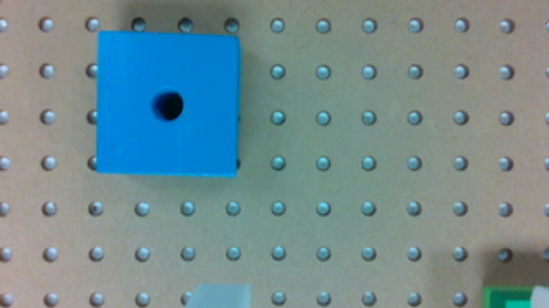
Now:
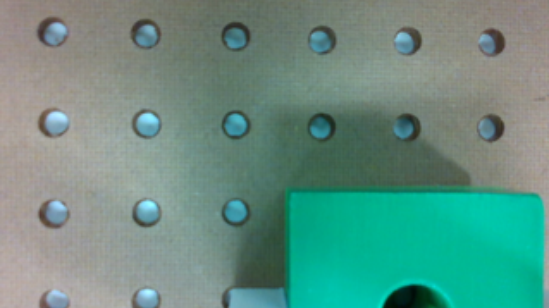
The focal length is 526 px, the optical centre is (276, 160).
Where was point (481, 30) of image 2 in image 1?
out of view
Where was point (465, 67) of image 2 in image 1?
out of view
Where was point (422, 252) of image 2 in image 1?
on the gripper
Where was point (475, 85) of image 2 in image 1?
out of view
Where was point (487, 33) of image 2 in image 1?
out of view
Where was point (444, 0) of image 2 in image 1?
out of view
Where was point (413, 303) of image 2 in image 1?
on the gripper
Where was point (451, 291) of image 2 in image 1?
on the gripper
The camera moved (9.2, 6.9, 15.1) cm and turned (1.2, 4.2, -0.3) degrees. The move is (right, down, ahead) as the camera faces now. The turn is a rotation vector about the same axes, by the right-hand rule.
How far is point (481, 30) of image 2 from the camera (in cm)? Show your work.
Match in image 1: out of view, so can't triangulate
Depth by eye ≈ 15.3 cm
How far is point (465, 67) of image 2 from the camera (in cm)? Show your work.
Match in image 1: out of view, so can't triangulate
Depth by eye ≈ 15.3 cm
